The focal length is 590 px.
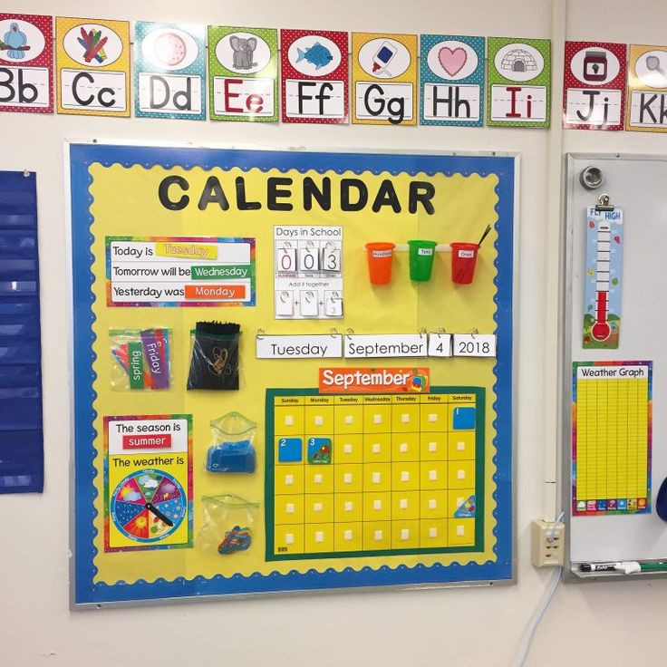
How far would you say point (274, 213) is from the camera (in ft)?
4.62

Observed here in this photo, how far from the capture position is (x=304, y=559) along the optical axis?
4.75 feet

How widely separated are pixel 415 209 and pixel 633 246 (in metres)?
0.56

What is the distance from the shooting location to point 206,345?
1.38 meters

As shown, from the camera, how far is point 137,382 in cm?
139

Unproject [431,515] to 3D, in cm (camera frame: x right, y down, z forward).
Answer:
(25, 46, 148)

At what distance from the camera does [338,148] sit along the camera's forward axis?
142 cm

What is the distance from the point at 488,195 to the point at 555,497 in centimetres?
78

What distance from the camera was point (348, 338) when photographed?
1.44 m

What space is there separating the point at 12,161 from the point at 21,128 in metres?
0.08

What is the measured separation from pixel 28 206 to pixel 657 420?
1.63 m

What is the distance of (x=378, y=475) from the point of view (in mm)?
1460

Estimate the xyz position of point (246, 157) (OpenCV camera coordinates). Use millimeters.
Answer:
(-205, -418, 1396)

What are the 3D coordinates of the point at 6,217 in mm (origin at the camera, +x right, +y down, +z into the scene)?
(-752, -266, 1354)

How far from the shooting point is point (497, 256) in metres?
1.47

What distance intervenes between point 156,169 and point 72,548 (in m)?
0.91

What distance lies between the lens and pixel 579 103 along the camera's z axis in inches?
58.2

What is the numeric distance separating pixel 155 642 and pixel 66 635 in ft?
0.68
